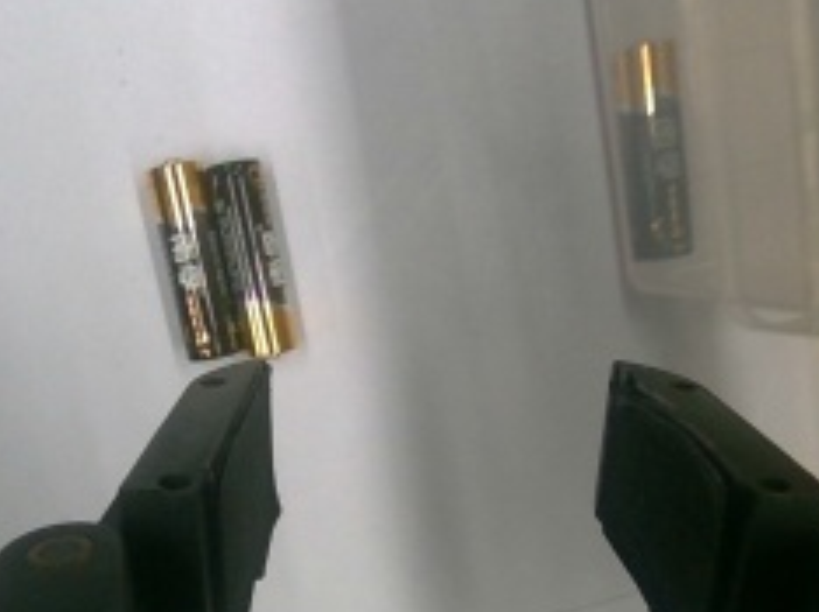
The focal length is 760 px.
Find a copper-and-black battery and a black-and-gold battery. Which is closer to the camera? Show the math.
Copper-and-black battery: at (659, 204), depth ~ 20.7 cm
Black-and-gold battery: at (236, 180), depth ~ 18.6 cm
Comparison: 18.6 < 20.7
Answer: black-and-gold battery
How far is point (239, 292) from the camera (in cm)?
19.1
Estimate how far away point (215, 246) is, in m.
0.189
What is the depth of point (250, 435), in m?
0.092
